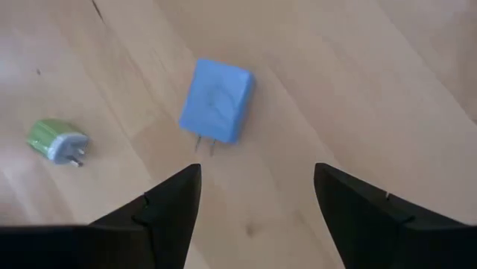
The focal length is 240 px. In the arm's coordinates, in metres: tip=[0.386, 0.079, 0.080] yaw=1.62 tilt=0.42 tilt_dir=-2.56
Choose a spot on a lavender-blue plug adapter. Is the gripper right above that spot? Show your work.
Lavender-blue plug adapter: at (216, 100)
Where the gripper would land: (275, 156)
Offset right in the image ~ -0.040 m
Offset up in the image ~ 0.043 m
Image right, in the arm's axes = (cos(yaw), sin(yaw)) = (cos(1.62), sin(1.62)) = (-0.049, 0.999)
Image up, in the arm's axes = (-sin(yaw), cos(yaw)) = (-0.999, -0.049)
Move = offset right * image right + offset up * image up = -0.040 * (-0.049, 0.999) + 0.043 * (-0.999, -0.049) = (-0.041, -0.042) m
Goal = tip + move = (0.386, 0.079) + (-0.041, -0.042) = (0.345, 0.037) m
Length of the move = sqrt((-0.041)**2 + (-0.042)**2) = 0.059 m
Lined up (within 0.02 m)? 0.059 >= 0.02, so no
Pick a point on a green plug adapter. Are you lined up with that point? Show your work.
Green plug adapter: at (57, 140)
Where the gripper would land: (275, 156)
Offset right in the image ~ -0.181 m
Offset up in the image ~ 0.013 m
Image right, in the arm's axes = (cos(yaw), sin(yaw)) = (cos(1.62), sin(1.62)) = (-0.049, 0.999)
Image up, in the arm's axes = (-sin(yaw), cos(yaw)) = (-0.999, -0.049)
Move = offset right * image right + offset up * image up = -0.181 * (-0.049, 0.999) + 0.013 * (-0.999, -0.049) = (-0.004, -0.181) m
Goal = tip + move = (0.386, 0.079) + (-0.004, -0.181) = (0.382, -0.102) m
Length of the move = sqrt((-0.004)**2 + (-0.181)**2) = 0.181 m
Lined up (within 0.02 m)? 0.181 >= 0.02, so no
